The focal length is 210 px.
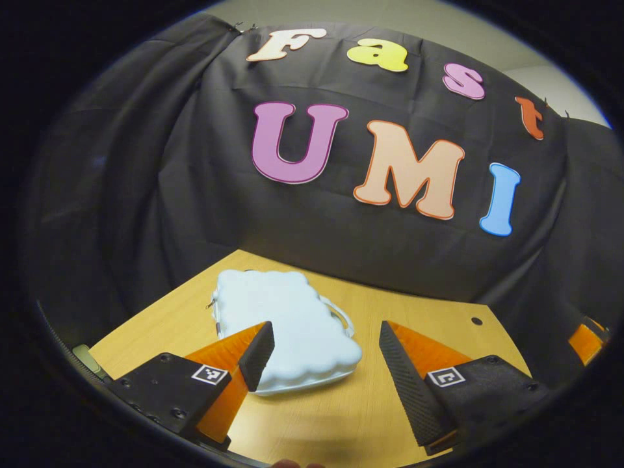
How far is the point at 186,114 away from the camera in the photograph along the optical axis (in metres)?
0.625

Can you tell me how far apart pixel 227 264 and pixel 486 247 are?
3.149ft

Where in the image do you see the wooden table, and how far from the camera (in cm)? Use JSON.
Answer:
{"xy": [409, 312], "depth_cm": 58.3}

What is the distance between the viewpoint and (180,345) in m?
0.322

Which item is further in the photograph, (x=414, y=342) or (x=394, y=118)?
(x=394, y=118)

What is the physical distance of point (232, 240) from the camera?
0.796 m

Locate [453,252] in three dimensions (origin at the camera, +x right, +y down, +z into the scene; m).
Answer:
(0.491, 0.071, 0.603)

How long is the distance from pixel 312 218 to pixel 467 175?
1.815 ft

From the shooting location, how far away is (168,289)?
33.18 inches

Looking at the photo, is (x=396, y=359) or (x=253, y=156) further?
(x=253, y=156)

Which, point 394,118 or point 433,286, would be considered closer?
point 394,118

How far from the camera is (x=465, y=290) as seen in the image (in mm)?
623

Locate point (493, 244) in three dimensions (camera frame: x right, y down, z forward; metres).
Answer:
(0.664, 0.037, 0.549)

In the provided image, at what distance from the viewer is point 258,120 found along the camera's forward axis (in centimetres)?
60.0

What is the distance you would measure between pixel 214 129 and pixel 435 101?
805mm

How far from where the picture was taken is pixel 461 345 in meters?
0.413

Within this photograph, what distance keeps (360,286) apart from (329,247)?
19.9 centimetres

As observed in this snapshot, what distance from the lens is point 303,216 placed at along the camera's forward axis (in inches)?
26.75

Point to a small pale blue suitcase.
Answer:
(288,325)
